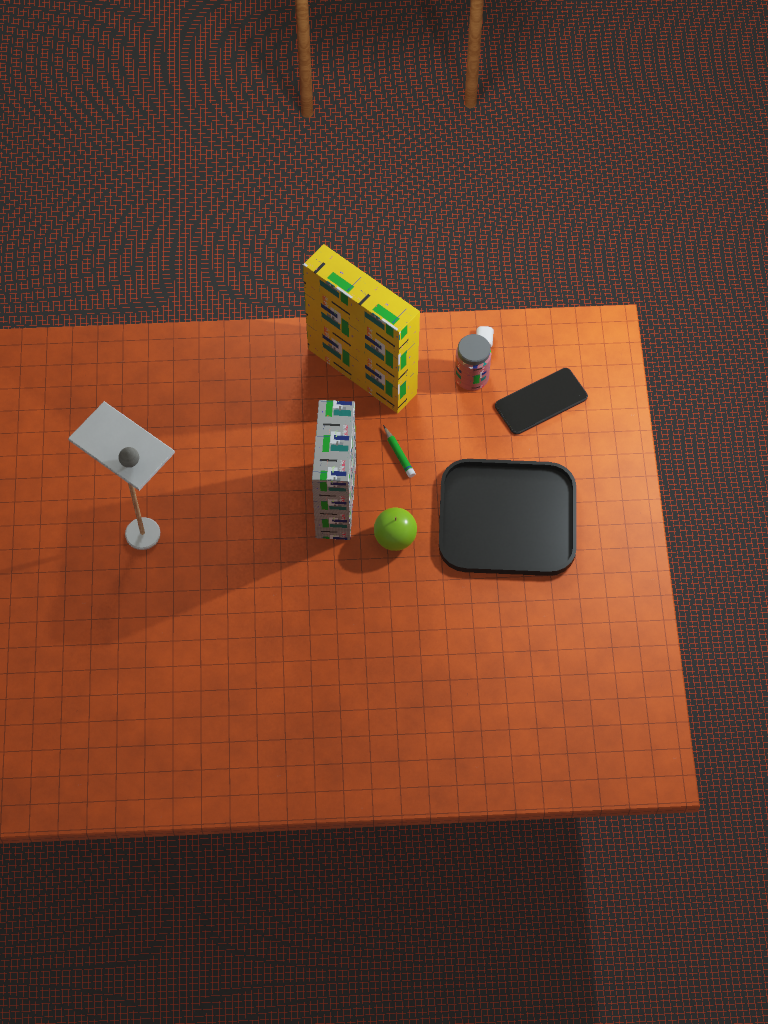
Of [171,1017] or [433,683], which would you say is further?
[171,1017]

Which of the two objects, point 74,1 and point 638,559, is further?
point 74,1

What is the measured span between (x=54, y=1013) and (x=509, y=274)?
72.80 inches

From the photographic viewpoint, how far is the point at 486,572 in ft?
10.792

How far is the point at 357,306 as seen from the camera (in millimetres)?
3229

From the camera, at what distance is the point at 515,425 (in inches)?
134.39

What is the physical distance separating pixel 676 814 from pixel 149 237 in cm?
172.7

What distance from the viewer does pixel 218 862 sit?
3700 millimetres

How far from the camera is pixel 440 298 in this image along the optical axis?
4.281 metres

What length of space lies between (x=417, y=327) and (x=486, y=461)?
0.917 ft

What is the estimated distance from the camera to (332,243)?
434.7 cm

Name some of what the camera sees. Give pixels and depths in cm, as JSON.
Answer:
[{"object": "marker", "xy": [399, 453], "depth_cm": 338.1}, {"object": "tray", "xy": [508, 517], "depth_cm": 333.7}]

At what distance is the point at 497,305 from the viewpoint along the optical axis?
4.273 m

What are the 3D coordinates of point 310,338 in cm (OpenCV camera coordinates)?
(-13.0, -30.8, 345.2)

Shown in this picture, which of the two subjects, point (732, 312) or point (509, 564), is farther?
point (732, 312)

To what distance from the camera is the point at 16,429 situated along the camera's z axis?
11.210ft

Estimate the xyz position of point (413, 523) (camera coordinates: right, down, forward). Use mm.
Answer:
(50, 19, 3274)

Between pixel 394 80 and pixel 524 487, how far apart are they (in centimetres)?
155.2
